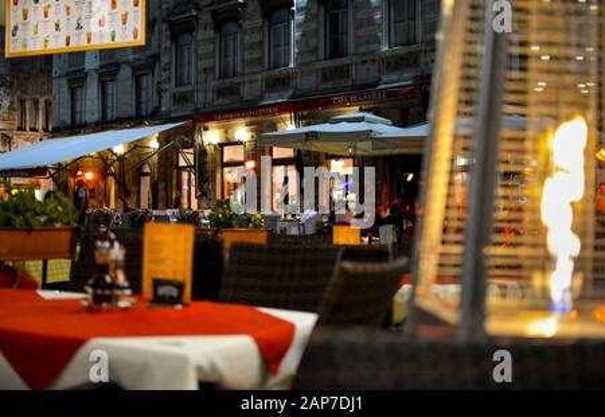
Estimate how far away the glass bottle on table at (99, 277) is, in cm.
285.2
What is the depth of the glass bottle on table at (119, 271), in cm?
292.4
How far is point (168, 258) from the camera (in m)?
2.961
